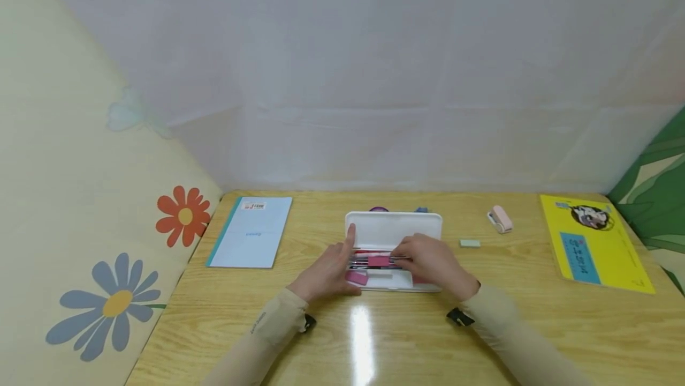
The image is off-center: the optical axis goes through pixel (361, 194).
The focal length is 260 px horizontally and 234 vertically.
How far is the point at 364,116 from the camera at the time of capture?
0.527 meters

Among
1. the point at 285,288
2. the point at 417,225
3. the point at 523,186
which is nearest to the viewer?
the point at 285,288

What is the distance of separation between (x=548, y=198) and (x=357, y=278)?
52.6cm

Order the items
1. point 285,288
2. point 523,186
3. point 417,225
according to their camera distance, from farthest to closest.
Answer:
point 523,186 > point 417,225 > point 285,288

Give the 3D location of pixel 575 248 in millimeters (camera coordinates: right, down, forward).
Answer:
(463, 131, 565)

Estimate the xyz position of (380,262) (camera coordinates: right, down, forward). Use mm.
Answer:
(37, 159, 550)

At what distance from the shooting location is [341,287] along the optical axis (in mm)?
472

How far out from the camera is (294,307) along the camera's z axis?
1.319 ft

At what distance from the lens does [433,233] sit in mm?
550

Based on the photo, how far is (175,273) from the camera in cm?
54.0

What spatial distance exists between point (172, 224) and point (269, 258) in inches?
8.14

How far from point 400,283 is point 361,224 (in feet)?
0.499

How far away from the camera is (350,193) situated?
0.698 meters

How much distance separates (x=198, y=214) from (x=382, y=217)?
1.399 feet

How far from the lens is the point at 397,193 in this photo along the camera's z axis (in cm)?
69.6

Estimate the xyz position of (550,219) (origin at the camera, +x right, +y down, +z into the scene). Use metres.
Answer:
(0.443, 0.068, 0.613)

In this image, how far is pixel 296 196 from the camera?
685 mm

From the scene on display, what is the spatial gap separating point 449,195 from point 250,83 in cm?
53.1

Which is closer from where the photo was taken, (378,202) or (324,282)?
(324,282)

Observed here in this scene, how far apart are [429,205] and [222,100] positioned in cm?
51.6

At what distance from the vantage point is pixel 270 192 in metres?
0.694

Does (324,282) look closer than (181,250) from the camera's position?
Yes

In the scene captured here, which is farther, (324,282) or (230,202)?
(230,202)
